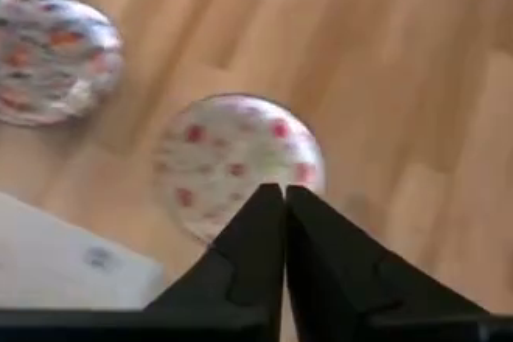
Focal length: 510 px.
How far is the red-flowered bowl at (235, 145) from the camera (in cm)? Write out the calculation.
Real size ~ 12.1 cm
Opposite edges: (158, 191), (303, 125)
Size in the image = sqrt((303 - 158)**2 + (191 - 125)**2) = 159 px
Distance from the camera = focal length * real size / size in the image = 510 * 12.1 / 159 = 38.8 cm
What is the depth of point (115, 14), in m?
0.483
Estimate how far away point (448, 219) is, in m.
0.417
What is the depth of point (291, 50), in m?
0.477
